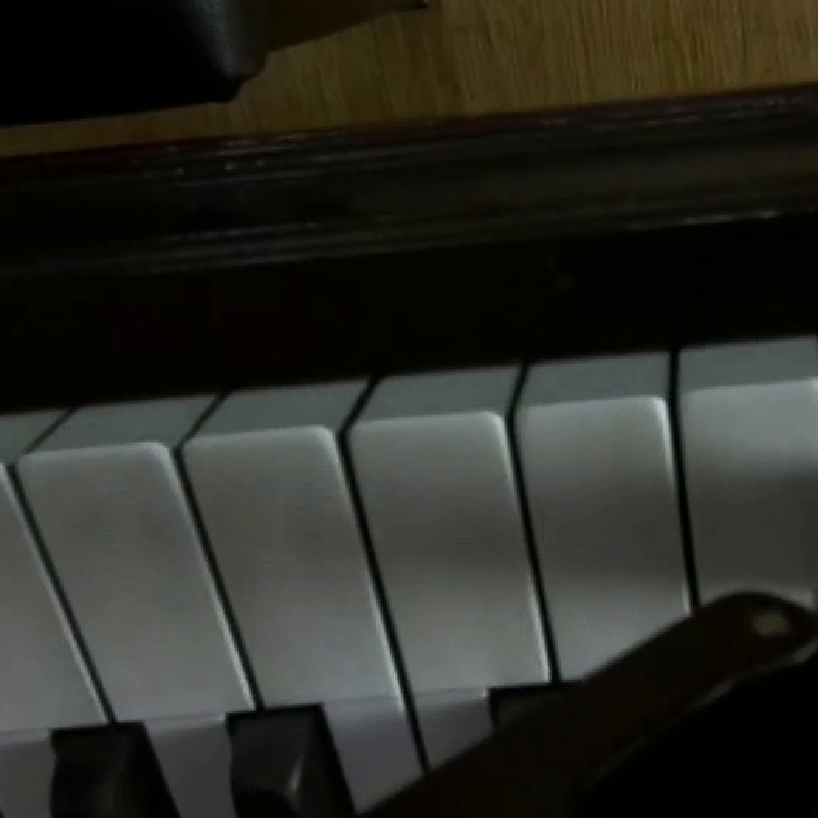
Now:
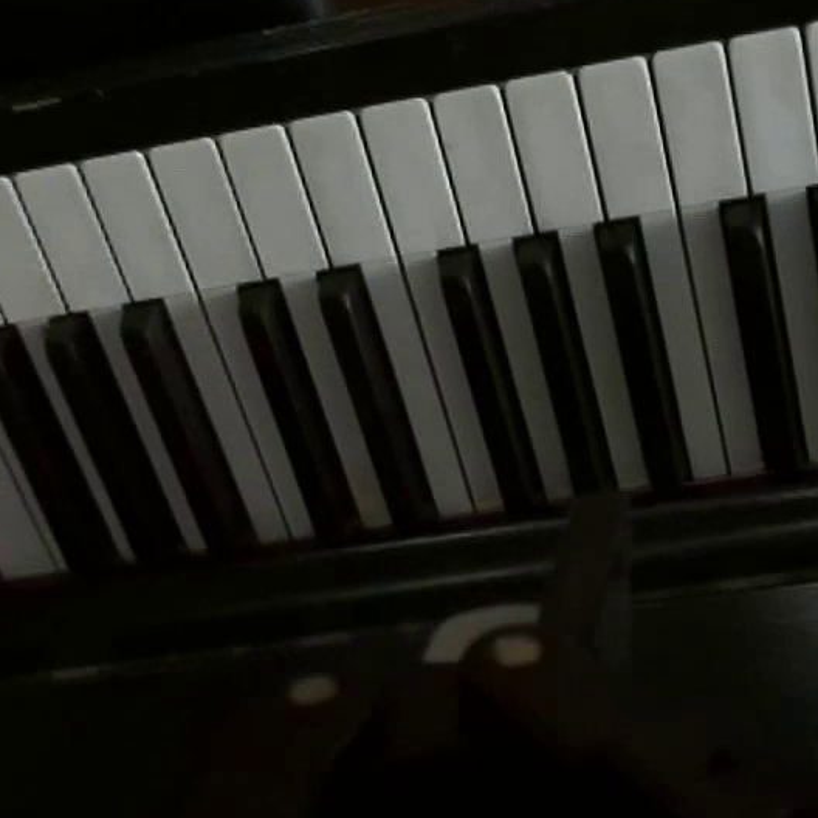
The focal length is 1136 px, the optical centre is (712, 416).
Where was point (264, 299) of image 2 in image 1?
[110, 761]
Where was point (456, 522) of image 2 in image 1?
out of view
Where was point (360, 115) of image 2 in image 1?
[347, 427]
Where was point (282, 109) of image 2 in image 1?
[166, 369]
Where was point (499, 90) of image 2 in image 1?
[665, 398]
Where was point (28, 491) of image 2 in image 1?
out of view
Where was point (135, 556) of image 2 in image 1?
out of view
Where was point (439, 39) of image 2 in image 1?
[525, 261]
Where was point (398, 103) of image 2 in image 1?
[438, 410]
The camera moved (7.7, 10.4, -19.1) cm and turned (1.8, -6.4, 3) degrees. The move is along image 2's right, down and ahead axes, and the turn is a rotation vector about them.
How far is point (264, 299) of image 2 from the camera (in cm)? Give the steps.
Same point in image 1: (110, 761)
Lens distortion: small
With the camera's turn undone = (110, 761) rotated by (-1.8, 6.4, -3) degrees = (277, 809)
Parallax in y = 809 - 299 = 510 px
Pixels from centre = 809 - 416 = 393 px
Depth = (focal length · move down - pixels from centre · move ahead) / parallax = (1136 · 10.4 - 393 · (-19.1)) / 510 = (11814.4 - (-7506.3)) / 510 = 19320.7 / 510 = 37.9 cm
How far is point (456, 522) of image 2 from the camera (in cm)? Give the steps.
Same point in image 1: out of view, so can't triangulate
Depth ≈ 40.6 cm
